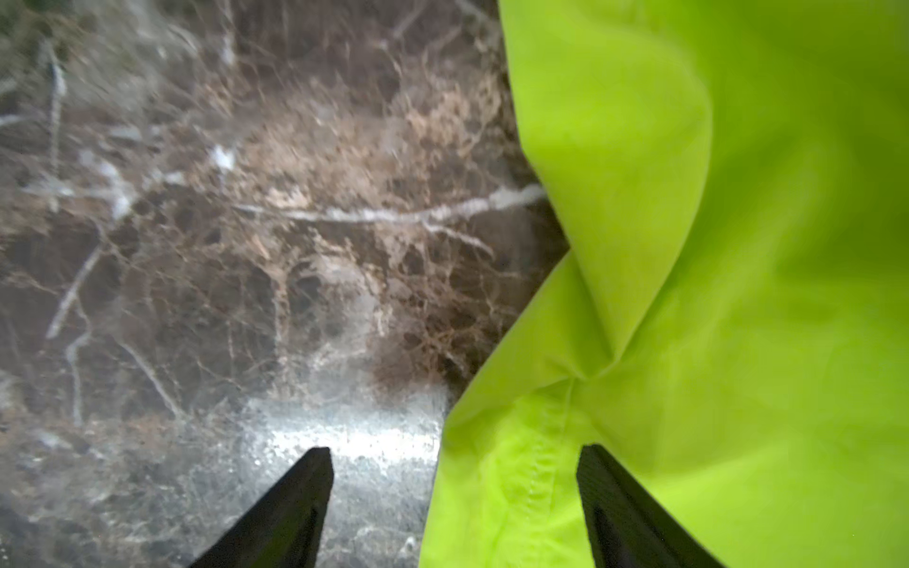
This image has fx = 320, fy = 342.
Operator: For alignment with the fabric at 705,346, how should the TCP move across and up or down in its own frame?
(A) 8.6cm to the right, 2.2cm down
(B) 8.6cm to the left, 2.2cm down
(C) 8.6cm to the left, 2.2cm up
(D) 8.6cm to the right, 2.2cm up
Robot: (D)
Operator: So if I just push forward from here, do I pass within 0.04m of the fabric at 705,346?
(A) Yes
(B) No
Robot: (B)
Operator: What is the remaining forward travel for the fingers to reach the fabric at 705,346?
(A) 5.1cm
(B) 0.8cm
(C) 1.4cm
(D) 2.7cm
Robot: (D)
